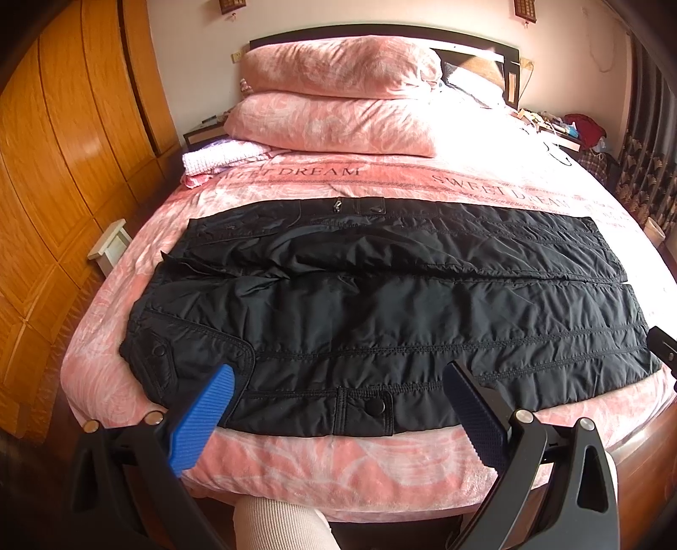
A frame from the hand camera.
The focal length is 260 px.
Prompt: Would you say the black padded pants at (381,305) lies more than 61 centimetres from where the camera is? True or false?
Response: False

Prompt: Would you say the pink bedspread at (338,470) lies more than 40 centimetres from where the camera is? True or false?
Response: False

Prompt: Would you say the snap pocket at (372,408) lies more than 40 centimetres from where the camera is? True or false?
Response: False

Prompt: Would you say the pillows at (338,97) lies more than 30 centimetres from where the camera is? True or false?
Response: True

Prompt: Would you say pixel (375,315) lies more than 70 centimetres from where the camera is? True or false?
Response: False

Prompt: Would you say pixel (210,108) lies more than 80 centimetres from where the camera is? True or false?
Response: True

